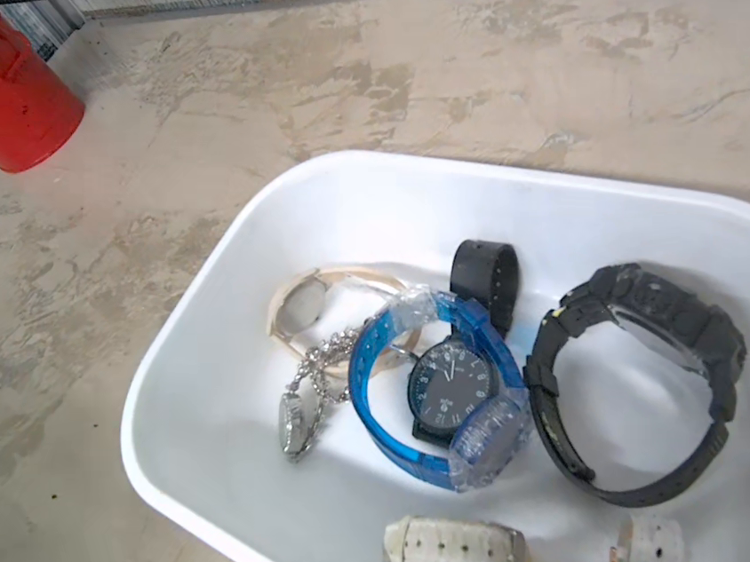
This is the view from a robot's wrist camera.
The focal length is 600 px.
Operator: If I exchange the positions of the chunky black watch @ (623, 294) and the blue translucent watch @ (492, 431), which way does the blue translucent watch @ (492, 431) travel in this photo, left or right?
Robot: right
Operator: To centre the blue translucent watch @ (492, 431) in a zoomed-in view, which direction should the view window pan, left or right?
Robot: right
